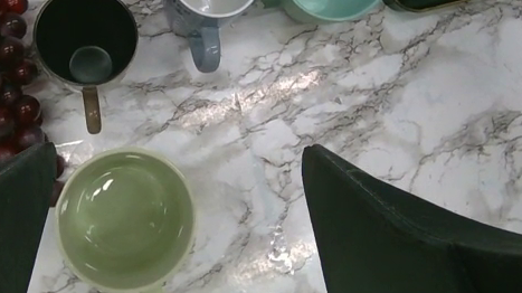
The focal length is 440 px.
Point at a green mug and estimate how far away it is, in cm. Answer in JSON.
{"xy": [126, 219], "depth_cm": 34.3}
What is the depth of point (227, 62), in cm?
39.3
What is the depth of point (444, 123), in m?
0.427
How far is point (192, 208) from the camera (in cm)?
27.5
